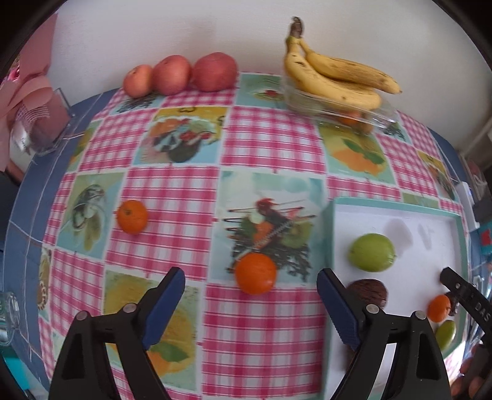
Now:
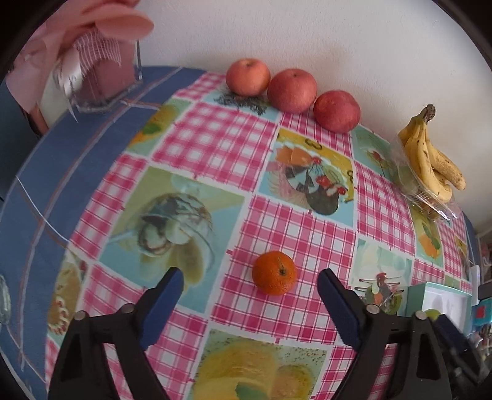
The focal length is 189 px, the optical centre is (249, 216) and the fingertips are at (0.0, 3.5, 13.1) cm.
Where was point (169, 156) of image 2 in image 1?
[87, 164]
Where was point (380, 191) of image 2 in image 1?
[264, 122]
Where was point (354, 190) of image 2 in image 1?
[222, 130]
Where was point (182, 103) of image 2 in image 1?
[96, 123]
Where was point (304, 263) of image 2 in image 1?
[165, 206]
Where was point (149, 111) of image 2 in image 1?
[78, 138]
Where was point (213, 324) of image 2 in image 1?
[106, 266]
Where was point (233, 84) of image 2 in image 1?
[128, 92]
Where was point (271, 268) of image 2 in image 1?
[121, 213]
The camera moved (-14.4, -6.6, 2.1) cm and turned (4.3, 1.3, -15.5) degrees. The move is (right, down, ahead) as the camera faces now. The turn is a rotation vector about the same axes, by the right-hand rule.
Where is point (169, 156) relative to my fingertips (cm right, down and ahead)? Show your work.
Same point in image 1: (87, 164)
Lens distortion: too large to triangulate
Estimated depth ≈ 19.0 cm
Right of the camera ≈ -8.8 cm
Down from the camera ≈ -6.7 cm
Offset = (right, down, depth) − fingertips = (-8.8, -6.7, 19.0) − (0.0, 3.5, 13.1) = (-8.8, -10.2, 5.9) cm
Between the fingers? no
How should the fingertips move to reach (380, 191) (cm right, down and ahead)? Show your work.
Same point in image 1: (264, 122)
Lens distortion: too large to triangulate
Estimated depth ≈ 22.3 cm
Right of the camera ≈ 19.0 cm
Down from the camera ≈ -3.6 cm
Offset = (right, down, depth) − fingertips = (19.0, -3.6, 22.3) − (0.0, 3.5, 13.1) = (19.0, -7.1, 9.2) cm
Between the fingers? no
